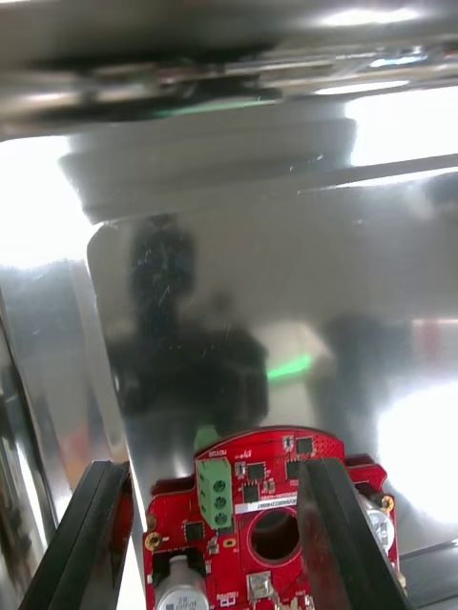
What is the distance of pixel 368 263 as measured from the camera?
133 millimetres

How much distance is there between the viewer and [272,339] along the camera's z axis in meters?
0.13

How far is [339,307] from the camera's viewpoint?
5.23 inches

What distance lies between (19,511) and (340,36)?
0.589ft

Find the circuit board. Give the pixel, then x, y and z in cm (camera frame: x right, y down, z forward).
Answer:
(286, 477), at (2.3, 6.3, 13.0)

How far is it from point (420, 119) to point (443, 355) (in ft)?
0.28

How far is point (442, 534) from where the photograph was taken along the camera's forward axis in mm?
151

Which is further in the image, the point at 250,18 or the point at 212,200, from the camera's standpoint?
the point at 212,200

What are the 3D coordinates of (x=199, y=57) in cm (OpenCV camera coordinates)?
(-0.6, -6.9, 10.8)

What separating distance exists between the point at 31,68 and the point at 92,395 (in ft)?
0.32

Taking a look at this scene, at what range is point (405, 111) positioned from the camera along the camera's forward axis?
0.13 m

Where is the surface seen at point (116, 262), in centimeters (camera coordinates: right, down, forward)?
(-3.3, -1.1, 12.0)

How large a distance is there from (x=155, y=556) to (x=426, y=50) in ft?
0.62

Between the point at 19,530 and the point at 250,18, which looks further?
the point at 19,530

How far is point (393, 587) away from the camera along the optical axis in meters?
0.07

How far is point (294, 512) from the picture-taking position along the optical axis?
130mm

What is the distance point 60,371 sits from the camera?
121 mm
